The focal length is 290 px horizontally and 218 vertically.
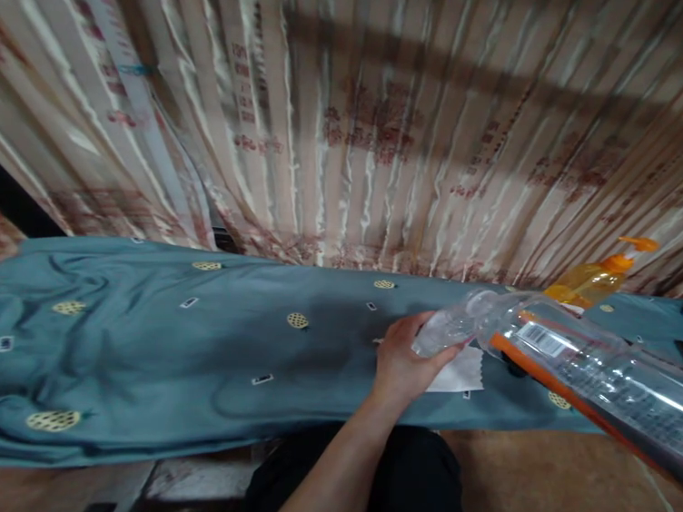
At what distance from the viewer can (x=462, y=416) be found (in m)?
0.339

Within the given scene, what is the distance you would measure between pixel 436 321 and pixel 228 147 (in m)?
0.789

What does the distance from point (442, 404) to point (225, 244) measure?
1053 mm

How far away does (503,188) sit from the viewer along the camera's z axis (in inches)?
33.32

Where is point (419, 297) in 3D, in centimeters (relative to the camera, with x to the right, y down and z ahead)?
(14.7, 10.6, 53.5)

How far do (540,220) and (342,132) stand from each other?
640 mm

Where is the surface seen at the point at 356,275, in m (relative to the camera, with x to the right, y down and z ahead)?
(0.029, 0.050, 0.575)

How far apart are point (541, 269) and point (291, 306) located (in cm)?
93.3

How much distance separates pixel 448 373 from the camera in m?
0.397

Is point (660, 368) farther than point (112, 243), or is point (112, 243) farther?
point (112, 243)

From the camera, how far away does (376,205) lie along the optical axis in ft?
3.039

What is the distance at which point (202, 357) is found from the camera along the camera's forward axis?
417 mm

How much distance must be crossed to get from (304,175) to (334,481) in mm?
873

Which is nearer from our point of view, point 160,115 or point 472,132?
point 472,132

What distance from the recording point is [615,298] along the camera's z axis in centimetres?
59.3

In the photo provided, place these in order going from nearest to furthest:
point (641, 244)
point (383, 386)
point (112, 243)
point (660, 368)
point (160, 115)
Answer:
1. point (660, 368)
2. point (383, 386)
3. point (641, 244)
4. point (112, 243)
5. point (160, 115)

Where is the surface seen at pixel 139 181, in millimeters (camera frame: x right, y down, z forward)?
(-510, -249, 978)

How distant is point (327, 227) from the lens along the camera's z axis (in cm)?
100.2

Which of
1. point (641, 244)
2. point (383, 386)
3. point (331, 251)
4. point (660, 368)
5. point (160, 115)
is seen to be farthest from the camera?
point (331, 251)

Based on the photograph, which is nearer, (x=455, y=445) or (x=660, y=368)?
(x=660, y=368)

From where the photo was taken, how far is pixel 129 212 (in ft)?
3.791

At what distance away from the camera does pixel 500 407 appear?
1.145 feet

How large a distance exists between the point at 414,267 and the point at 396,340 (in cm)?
72.6
